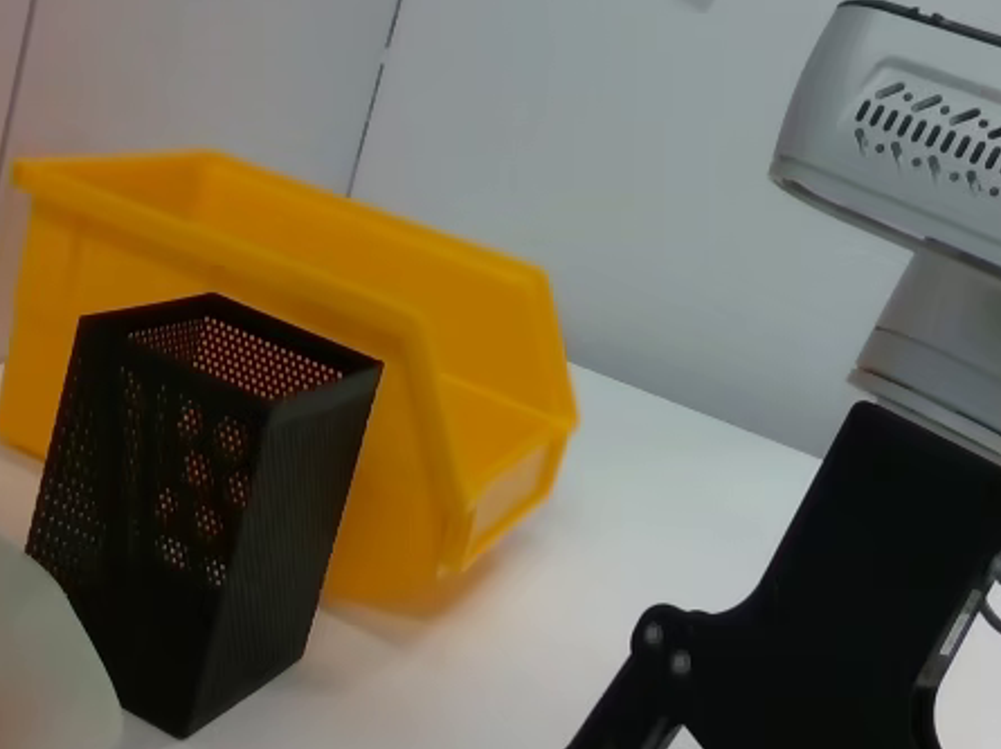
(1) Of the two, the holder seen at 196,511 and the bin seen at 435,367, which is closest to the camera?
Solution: holder
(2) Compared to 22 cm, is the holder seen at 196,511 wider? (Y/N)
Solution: N.
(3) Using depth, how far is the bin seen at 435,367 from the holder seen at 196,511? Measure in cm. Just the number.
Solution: 11.5
